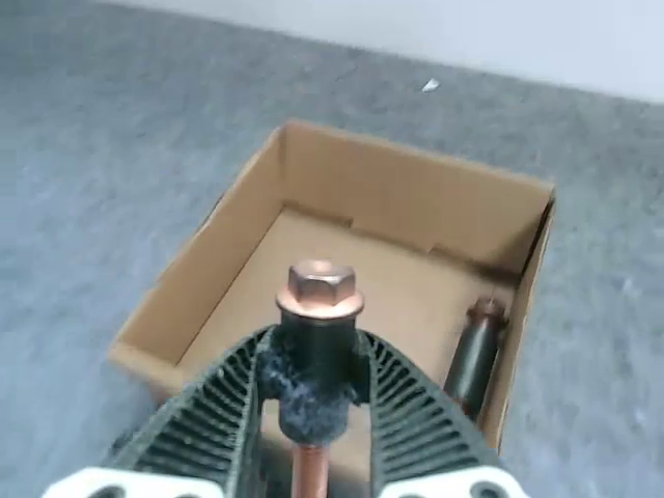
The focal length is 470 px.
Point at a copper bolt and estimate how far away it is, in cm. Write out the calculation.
Position in the image: (322, 291)
Opposite edges: (320, 259), (320, 319)
Apparent span = 319 - 259 = 60 px
Real span ≈ 1.3 cm
Distance from the camera = focal length × real span / apparent span = 470 × 1.3 / 60 = 10.2 cm
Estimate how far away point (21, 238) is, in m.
0.306
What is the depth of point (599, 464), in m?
0.200
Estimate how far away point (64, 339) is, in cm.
25.8
